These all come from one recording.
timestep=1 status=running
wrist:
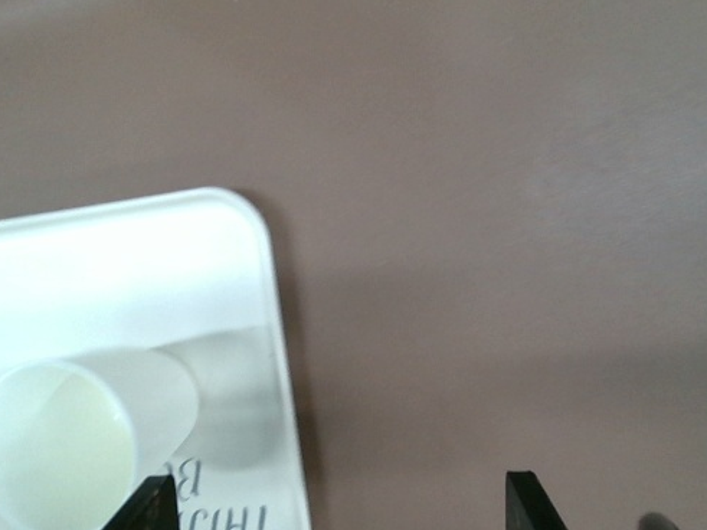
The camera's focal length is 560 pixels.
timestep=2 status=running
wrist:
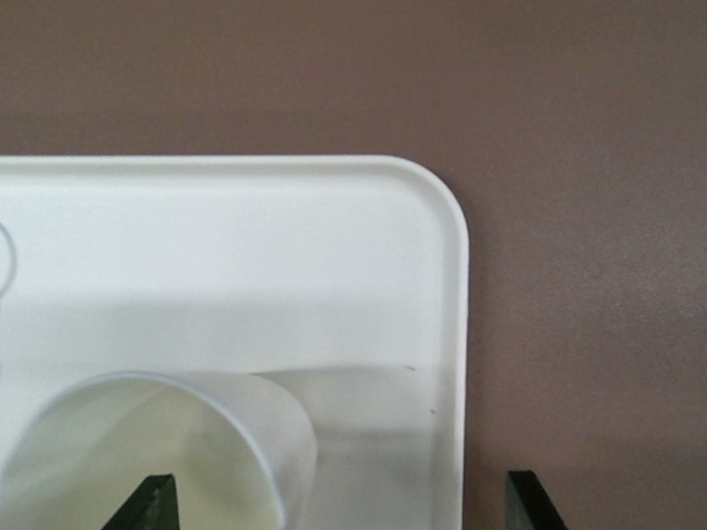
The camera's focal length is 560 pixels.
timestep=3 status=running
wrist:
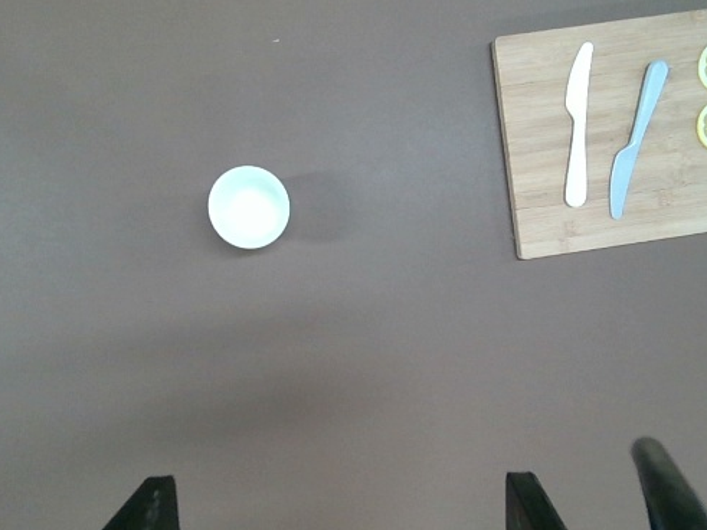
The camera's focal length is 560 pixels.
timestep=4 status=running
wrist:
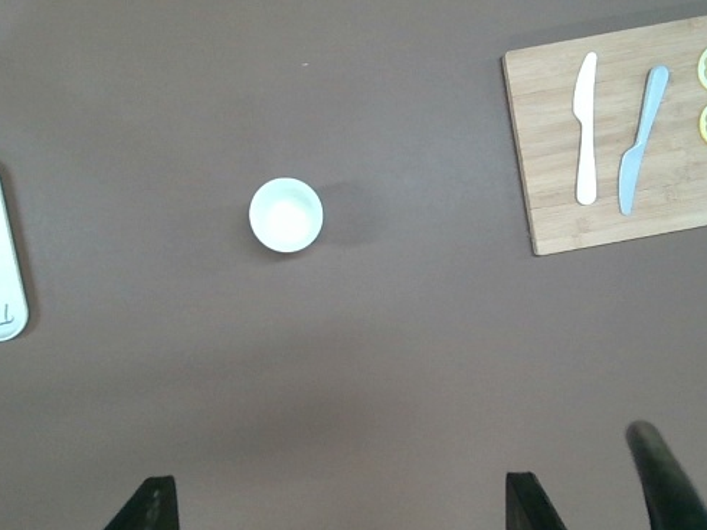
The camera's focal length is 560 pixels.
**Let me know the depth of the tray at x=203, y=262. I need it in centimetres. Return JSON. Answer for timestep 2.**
{"value_cm": 22.5}

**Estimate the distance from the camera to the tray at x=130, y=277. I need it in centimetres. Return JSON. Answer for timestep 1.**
{"value_cm": 31.9}

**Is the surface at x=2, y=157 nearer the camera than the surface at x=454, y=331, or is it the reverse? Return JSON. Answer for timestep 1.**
{"value": "surface at x=454, y=331"}

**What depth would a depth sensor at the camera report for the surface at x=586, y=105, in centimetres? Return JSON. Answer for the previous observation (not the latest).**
{"value_cm": 58.5}

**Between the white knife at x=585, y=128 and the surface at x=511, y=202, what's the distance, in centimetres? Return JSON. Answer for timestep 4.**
{"value_cm": 11.6}

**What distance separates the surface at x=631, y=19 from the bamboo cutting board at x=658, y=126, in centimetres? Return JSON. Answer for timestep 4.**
{"value_cm": 12.8}

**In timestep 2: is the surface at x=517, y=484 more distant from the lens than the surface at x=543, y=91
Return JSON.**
{"value": false}

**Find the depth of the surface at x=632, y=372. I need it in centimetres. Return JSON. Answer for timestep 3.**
{"value_cm": 61.9}

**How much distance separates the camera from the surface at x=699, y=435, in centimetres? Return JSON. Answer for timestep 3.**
{"value_cm": 62.4}

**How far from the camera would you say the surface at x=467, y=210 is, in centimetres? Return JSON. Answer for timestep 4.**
{"value_cm": 65.3}

